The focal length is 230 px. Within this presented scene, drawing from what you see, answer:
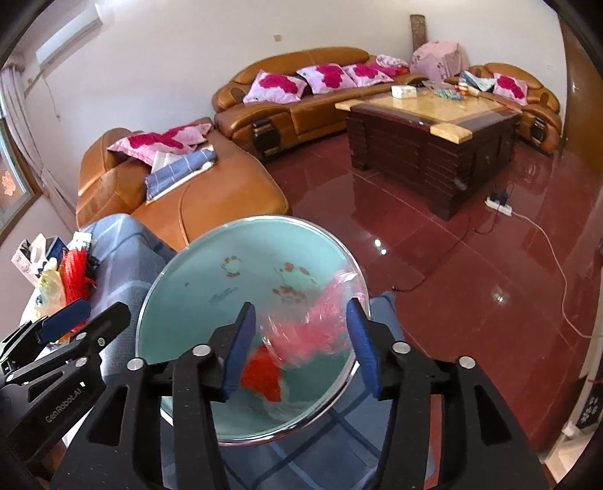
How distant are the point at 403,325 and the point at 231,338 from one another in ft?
2.492

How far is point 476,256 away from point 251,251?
95.0 cm

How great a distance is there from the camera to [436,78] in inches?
82.81

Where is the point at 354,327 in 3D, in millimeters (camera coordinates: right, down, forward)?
(26, 38, 104)

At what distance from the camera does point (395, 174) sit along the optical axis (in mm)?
1128

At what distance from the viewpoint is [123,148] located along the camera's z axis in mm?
989

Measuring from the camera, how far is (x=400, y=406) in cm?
5.0

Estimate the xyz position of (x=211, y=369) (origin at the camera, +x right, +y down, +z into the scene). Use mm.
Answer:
(-30, 43, 69)

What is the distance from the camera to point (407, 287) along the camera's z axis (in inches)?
31.17

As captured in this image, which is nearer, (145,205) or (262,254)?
(262,254)

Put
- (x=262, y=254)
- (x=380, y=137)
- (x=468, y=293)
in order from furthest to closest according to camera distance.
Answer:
(x=380, y=137) → (x=468, y=293) → (x=262, y=254)

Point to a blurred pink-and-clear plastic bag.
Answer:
(313, 324)

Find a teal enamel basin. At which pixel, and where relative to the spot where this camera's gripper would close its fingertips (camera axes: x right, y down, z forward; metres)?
[211,287], offset (-0.112, 0.014, 0.152)

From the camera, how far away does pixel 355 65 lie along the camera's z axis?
6.188 feet

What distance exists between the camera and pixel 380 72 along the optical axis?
1815 millimetres

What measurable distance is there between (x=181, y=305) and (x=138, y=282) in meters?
0.058

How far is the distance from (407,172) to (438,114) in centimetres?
34.2

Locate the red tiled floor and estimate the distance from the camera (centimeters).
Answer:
(433, 241), 89.1 centimeters

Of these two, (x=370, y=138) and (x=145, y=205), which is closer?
(x=145, y=205)

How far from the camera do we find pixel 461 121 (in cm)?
72.8
